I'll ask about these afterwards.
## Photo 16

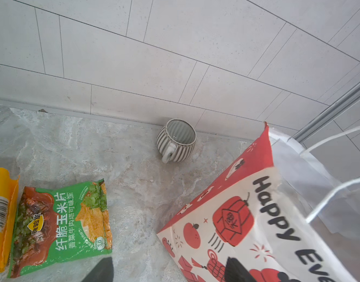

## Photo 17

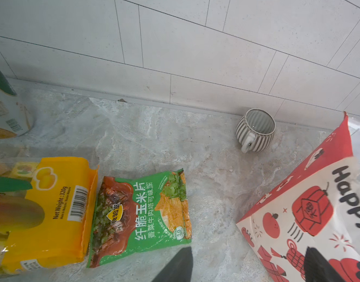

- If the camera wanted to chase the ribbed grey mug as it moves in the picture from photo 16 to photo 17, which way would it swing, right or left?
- Right
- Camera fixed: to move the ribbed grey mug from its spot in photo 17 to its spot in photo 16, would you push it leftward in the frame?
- Yes
